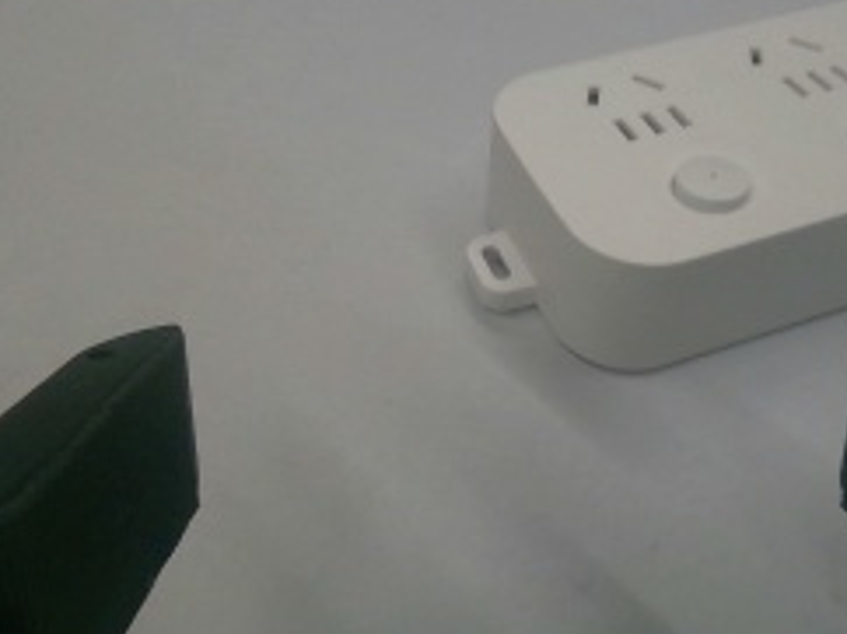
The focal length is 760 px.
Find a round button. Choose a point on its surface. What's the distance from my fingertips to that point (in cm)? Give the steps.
Where the fingertips would meet: at (493, 355), depth ≈ 11.2 cm
Round button: at (708, 183), depth ≈ 14.4 cm
Ahead = object depth - fingertip depth = 14.4 - 11.2 = 3.2 cm
Right of the fingertips ≈ 4.3 cm
Down from the fingertips ≈ -3.1 cm
Straight-line distance = √(ahead² + right² + down²) = √(3.2² + 4.3² + (-3.1)²) = 6.2 cm
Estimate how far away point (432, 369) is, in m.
0.161
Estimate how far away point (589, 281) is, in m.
0.143
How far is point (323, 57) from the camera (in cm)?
24.7
